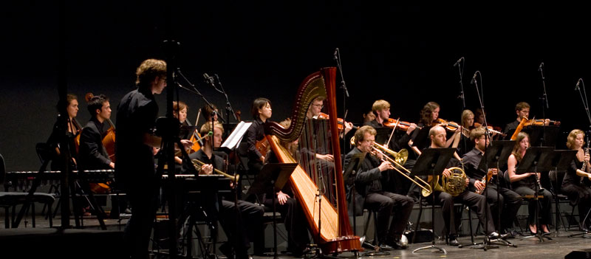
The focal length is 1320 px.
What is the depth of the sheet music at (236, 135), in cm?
1043.0
